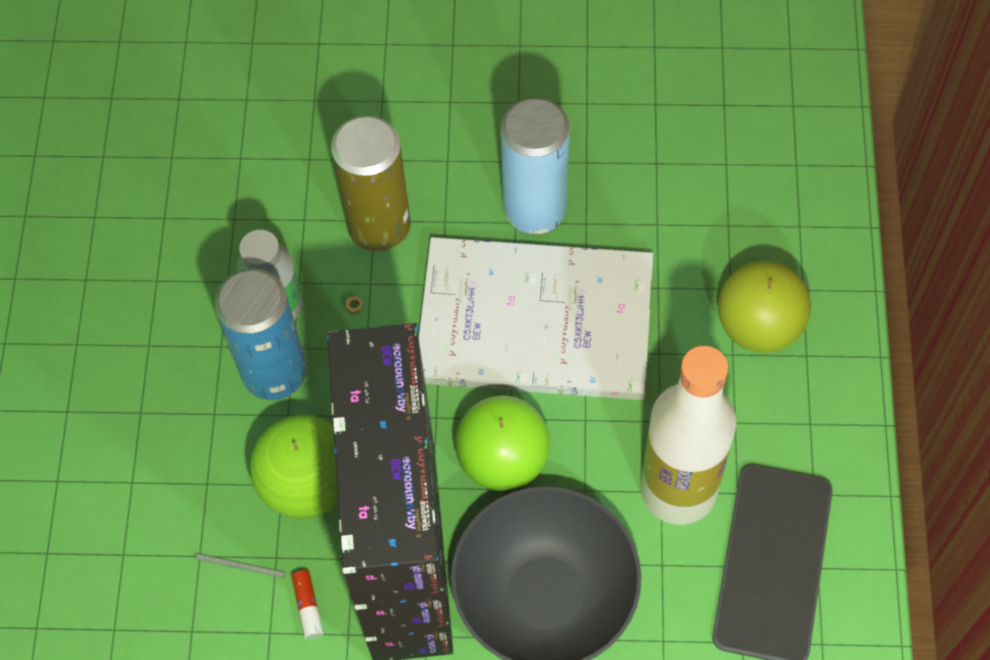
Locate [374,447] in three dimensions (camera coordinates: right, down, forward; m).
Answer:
(-0.078, 0.076, 1.133)

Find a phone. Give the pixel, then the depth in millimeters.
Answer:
(773, 564), 1324 millimeters

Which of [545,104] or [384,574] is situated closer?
[384,574]

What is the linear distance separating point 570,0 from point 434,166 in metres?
0.21

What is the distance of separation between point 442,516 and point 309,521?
103 mm

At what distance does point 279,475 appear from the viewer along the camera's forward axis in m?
1.30

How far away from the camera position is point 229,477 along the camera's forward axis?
137.2 cm

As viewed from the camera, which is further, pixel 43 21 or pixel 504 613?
pixel 43 21

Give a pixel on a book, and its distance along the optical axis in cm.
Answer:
(536, 318), 141.0 cm

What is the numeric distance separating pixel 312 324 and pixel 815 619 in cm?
46.2

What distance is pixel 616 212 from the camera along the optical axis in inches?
57.68

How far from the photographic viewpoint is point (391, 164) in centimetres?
134.0

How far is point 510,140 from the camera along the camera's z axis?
52.84 inches

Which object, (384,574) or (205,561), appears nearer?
(384,574)

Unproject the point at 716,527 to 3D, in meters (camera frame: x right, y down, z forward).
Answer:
(0.170, 0.152, 1.346)

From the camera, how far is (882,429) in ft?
4.52

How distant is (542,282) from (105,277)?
1.187ft

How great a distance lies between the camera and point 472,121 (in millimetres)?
1506

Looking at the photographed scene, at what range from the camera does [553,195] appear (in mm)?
1403
